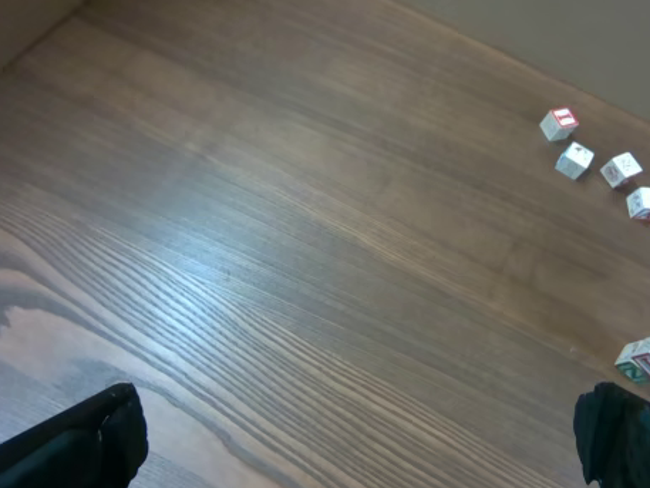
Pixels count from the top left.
- Would point x=590, y=461 be farther from the viewpoint than point x=626, y=101?
- Nope
- Camera-to-point x=188, y=226 range? Give it in centimeters.
- 51.7 centimeters
- I need to know if point x=544, y=377 is closer than 20 centimeters to the camera.
- Nope
